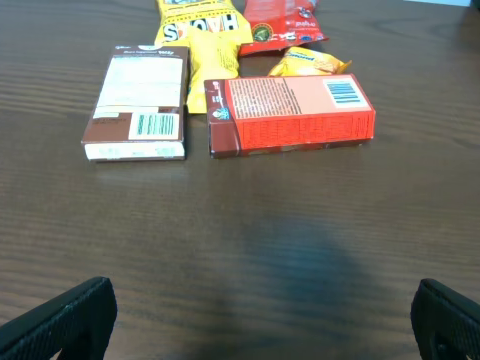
Question: How far does the small yellow packet seen at (213, 48) sit from the gripper fingertips? Give it in cm.
Answer: 29.2

